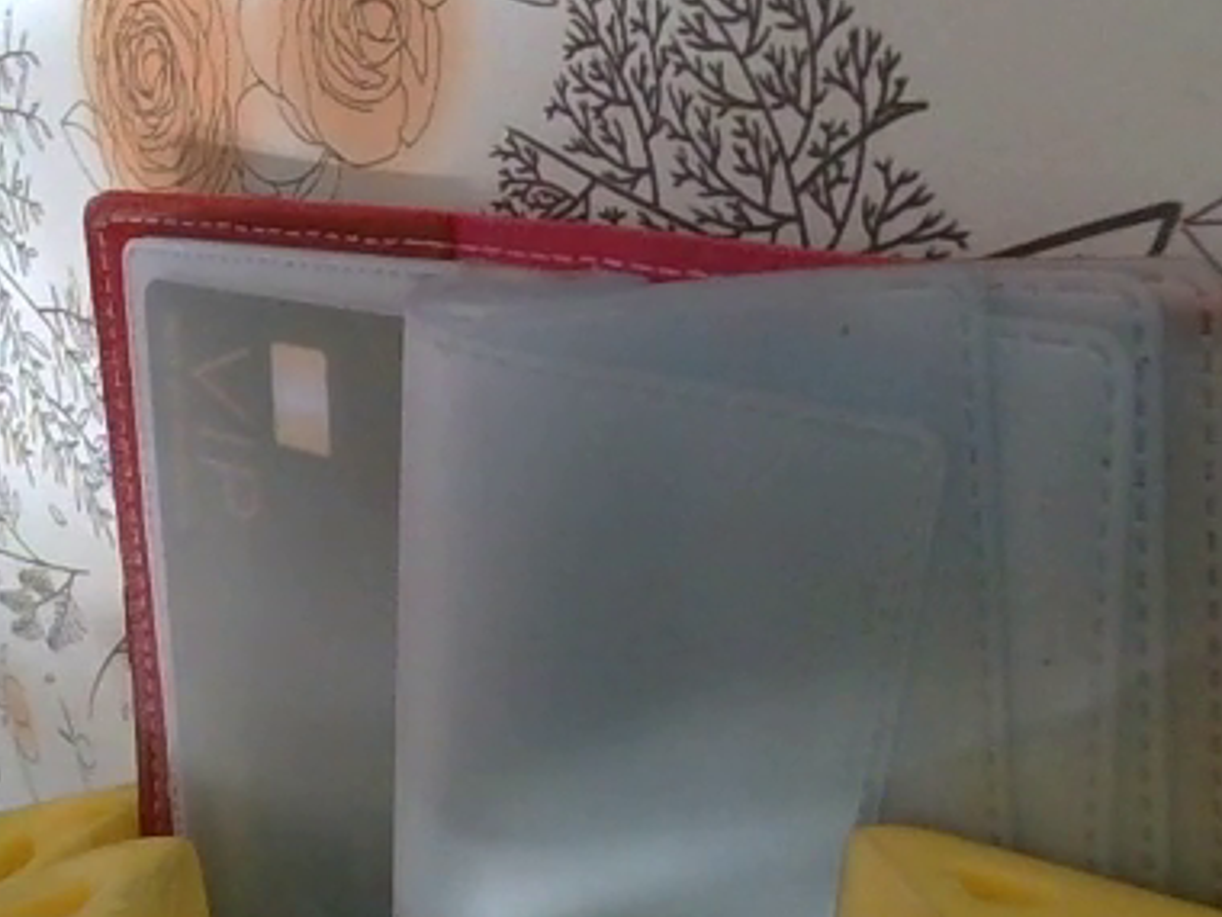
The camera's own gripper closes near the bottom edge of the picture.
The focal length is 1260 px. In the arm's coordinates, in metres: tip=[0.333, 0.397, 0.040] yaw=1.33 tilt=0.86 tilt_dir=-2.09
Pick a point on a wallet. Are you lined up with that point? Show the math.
Wallet: pixel (519, 538)
Going straight down, the gripper lands at: (603, 847)
Offset right in the picture ≈ -0.005 m
Offset up in the picture ≈ 0.025 m
Picture right, in the arm's axes = (cos(yaw), sin(yaw)) = (cos(1.33), sin(1.33)) = (0.238, 0.971)
Picture up, in the arm's axes = (-sin(yaw), cos(yaw)) = (-0.971, 0.238)
Move = offset right × picture right + offset up × picture up = -0.005 × (0.238, 0.971) + 0.025 × (-0.971, 0.238) = (-0.025, 0.001) m
New position = tip + move = (0.333, 0.397) + (-0.025, 0.001) = (0.308, 0.398) m
Distance to move = √((-0.025)² + 0.001²) = 0.025 m
Lined up (within 0.02 m)? 0.025 ≥ 0.02, so no
